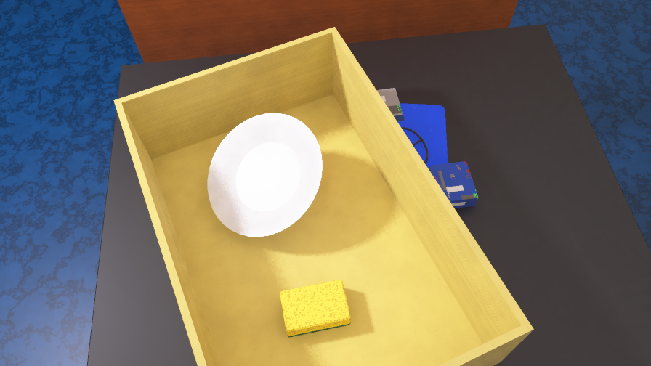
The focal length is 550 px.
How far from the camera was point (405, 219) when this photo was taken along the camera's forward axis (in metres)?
0.962

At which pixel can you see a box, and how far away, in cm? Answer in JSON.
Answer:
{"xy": [455, 183], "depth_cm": 96.7}

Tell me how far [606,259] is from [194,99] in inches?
29.66

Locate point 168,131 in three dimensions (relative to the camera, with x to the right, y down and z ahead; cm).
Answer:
(-28.6, -9.5, 99.8)

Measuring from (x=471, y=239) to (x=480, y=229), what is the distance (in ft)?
0.680

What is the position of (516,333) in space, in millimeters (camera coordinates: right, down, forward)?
(239, 189, 686)

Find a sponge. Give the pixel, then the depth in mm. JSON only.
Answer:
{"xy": [314, 308], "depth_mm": 847}

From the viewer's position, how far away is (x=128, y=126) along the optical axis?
87.2 cm

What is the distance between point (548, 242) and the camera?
0.936 meters

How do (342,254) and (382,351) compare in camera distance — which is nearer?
(382,351)

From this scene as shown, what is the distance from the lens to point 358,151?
40.96 inches

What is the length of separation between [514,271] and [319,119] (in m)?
0.459

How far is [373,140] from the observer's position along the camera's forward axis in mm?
977

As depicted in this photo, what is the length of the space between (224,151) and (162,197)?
0.446 ft

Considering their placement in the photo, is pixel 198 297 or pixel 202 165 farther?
pixel 202 165

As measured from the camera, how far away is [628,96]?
2.053 m

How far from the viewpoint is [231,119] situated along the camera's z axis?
1046 mm

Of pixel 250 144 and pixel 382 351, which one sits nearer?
pixel 382 351

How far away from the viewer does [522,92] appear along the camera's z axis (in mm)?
1111

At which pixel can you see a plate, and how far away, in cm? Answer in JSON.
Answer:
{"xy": [264, 175], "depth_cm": 95.3}
